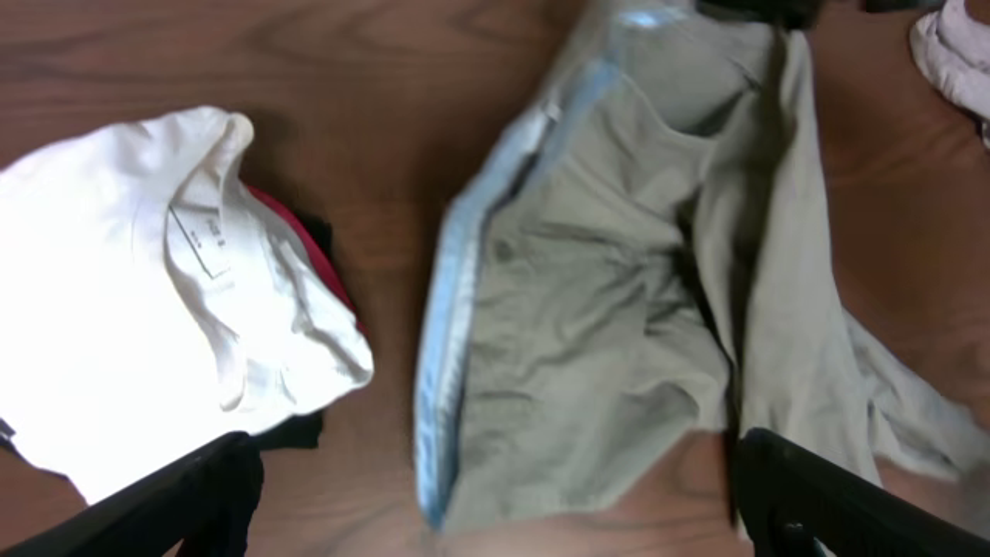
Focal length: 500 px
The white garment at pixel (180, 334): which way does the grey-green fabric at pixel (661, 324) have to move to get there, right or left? left
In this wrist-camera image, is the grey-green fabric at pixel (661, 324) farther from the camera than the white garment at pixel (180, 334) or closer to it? farther
